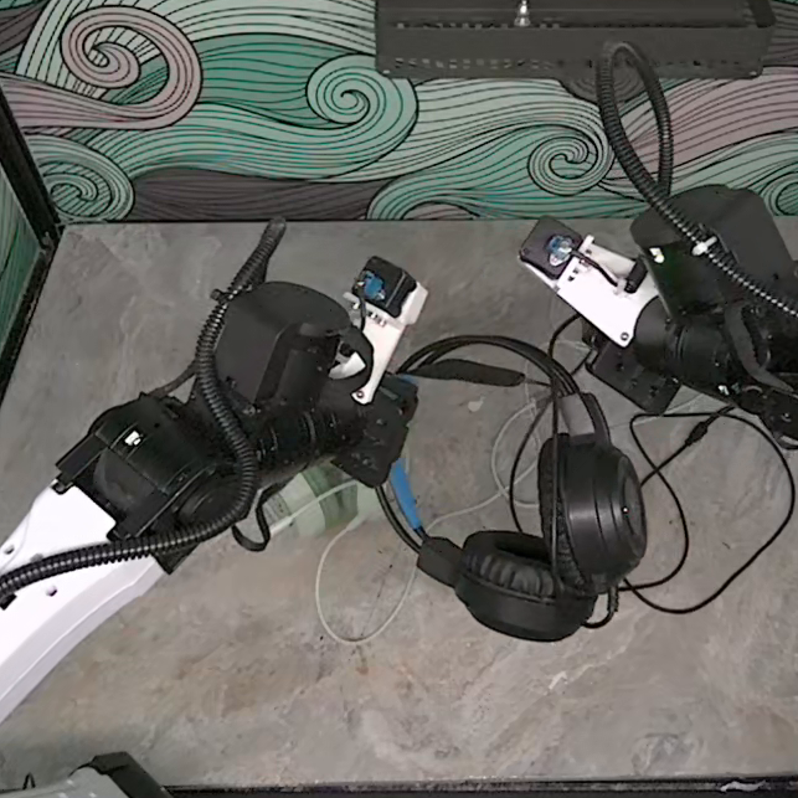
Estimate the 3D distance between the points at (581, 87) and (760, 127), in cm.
24.6
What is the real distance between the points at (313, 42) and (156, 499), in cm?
75.4
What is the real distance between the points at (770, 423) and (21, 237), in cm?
106.6
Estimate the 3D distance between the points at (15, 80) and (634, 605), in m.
0.946
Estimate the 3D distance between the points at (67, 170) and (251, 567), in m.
0.626
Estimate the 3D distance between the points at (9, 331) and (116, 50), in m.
0.399
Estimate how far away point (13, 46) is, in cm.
108.1
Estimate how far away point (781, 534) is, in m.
0.952
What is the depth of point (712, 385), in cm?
50.5
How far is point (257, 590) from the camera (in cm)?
91.0
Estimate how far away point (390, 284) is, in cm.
59.8
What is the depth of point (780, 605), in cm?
90.3
